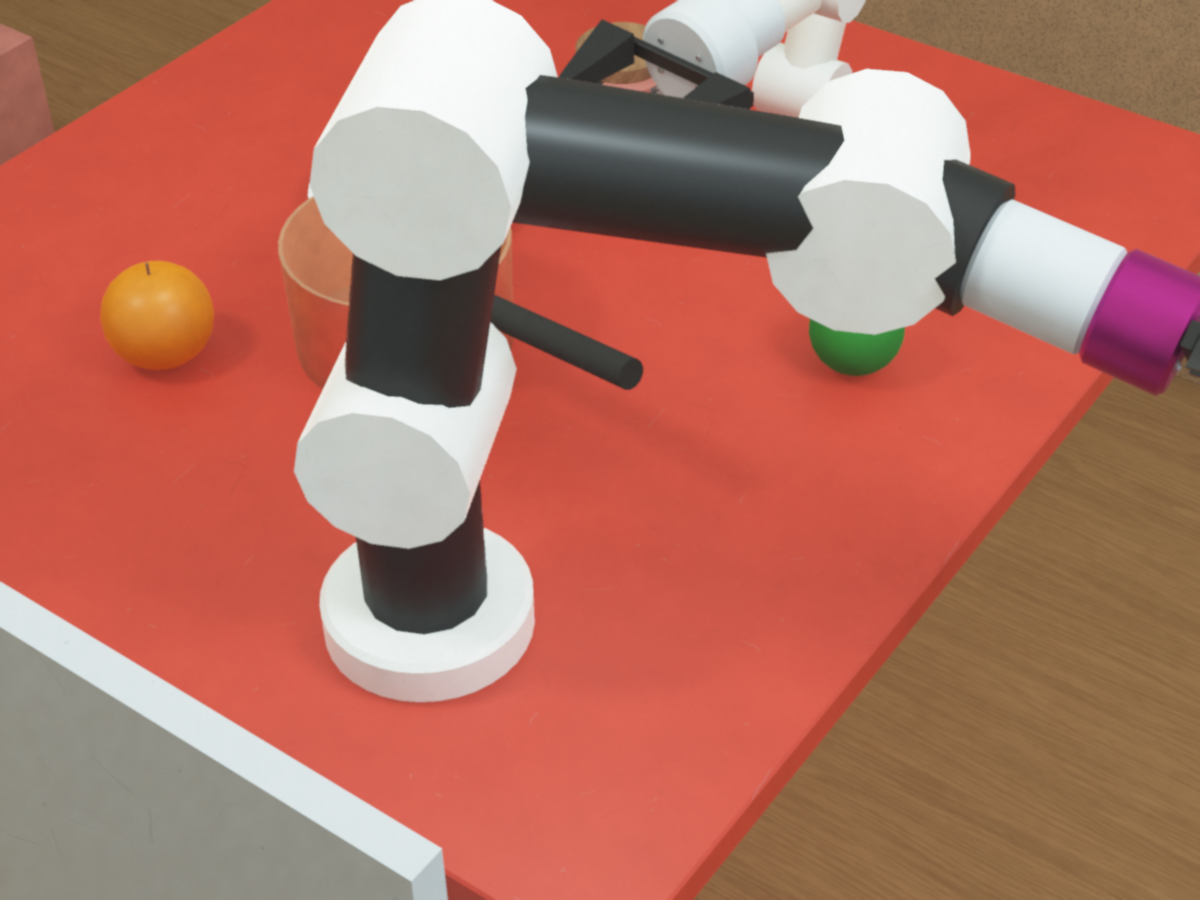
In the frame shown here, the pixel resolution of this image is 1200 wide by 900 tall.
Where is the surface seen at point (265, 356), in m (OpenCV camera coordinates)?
(-0.252, -0.071, 1.489)

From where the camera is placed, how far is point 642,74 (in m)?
1.559

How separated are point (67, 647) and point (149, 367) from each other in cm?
57.0

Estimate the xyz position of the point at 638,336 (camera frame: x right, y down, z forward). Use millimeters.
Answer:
(29, -86, 1500)

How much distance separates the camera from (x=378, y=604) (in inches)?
48.23

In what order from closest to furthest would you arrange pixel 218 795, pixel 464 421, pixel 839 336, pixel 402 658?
pixel 218 795
pixel 464 421
pixel 402 658
pixel 839 336

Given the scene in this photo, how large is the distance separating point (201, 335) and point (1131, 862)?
1.139 meters

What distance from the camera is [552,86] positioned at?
1.016 metres

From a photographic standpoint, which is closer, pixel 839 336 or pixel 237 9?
pixel 839 336

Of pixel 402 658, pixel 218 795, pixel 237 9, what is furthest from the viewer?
pixel 237 9

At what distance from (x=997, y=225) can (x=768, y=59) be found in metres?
0.552

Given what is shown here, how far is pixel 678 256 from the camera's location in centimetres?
157.5

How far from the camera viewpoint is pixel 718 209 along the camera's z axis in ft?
3.426

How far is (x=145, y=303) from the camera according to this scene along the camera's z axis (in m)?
1.426

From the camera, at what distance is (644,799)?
1174mm

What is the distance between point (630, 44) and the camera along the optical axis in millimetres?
1370

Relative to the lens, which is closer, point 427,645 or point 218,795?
point 218,795

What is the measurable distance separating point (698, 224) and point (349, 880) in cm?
39.9

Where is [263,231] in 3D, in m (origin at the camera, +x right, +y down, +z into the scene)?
(-0.274, -0.178, 1.609)

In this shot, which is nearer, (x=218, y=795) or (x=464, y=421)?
(x=218, y=795)

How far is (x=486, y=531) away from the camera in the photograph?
4.249 feet

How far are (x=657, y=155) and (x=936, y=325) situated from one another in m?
0.535

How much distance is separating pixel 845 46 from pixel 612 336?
1.553 feet
